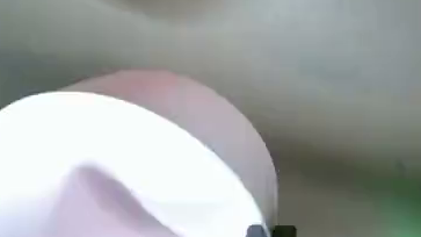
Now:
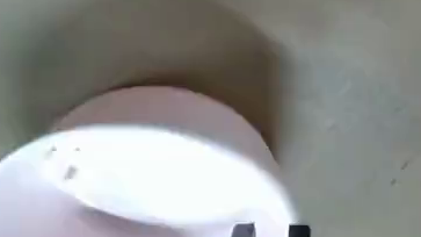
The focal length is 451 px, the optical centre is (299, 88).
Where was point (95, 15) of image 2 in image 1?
out of view
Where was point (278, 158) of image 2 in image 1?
out of view
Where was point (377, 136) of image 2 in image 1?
out of view
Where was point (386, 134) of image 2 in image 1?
out of view
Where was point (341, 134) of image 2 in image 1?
out of view
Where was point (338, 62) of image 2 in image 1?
out of view
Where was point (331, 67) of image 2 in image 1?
out of view
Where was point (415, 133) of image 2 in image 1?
out of view
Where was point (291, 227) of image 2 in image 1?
on the gripper
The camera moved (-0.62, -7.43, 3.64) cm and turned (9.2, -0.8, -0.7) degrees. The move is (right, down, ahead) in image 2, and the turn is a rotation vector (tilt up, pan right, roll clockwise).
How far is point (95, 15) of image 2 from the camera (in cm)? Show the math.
In image 1: out of view, so can't triangulate
Estimated depth: about 16.0 cm
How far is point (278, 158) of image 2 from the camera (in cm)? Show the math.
In image 1: out of view, so can't triangulate
Estimated depth: about 20.6 cm
